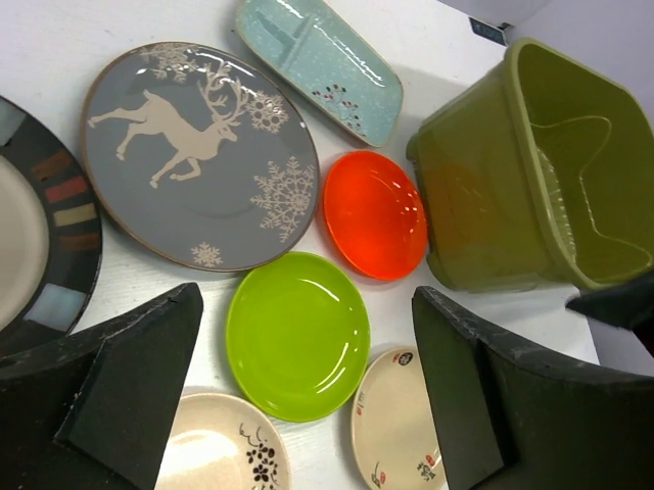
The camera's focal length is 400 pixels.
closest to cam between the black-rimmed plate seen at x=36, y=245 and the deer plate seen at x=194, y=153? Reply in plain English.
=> The black-rimmed plate is in front.
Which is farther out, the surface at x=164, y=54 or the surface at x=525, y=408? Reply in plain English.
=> It would be the surface at x=164, y=54.
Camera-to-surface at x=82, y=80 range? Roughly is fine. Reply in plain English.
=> I'd say 323 mm.
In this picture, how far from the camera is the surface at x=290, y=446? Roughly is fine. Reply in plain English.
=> It's about 350 mm away.
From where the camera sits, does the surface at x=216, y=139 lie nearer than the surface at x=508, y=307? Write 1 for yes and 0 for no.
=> 1
